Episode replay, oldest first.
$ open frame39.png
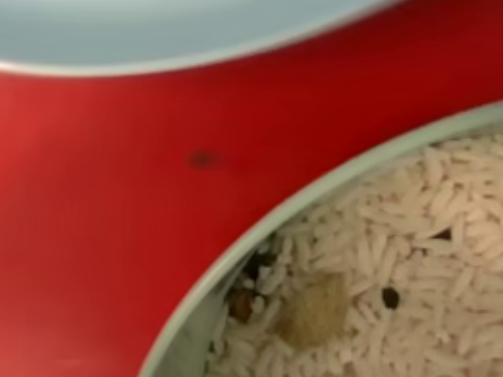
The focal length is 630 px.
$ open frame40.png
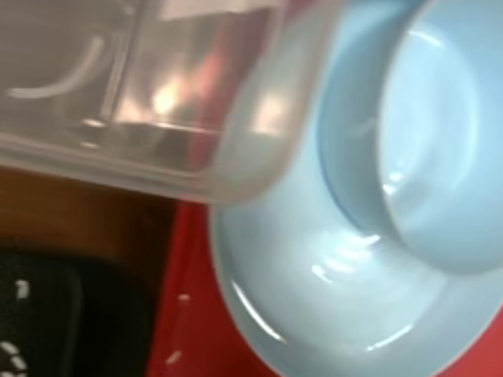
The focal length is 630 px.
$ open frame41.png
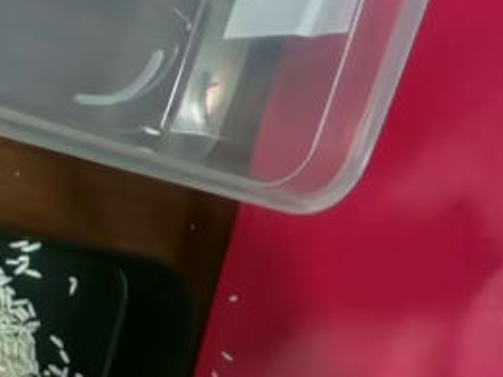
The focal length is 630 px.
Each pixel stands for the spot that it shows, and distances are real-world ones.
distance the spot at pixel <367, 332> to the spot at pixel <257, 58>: 14.8 centimeters
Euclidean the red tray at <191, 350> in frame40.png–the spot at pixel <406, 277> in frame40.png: 11.7 centimeters
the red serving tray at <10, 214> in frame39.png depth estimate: 11.7 centimeters
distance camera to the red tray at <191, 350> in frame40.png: 26.1 centimeters
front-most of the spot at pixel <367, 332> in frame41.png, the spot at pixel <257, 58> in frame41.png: the spot at pixel <257, 58> in frame41.png
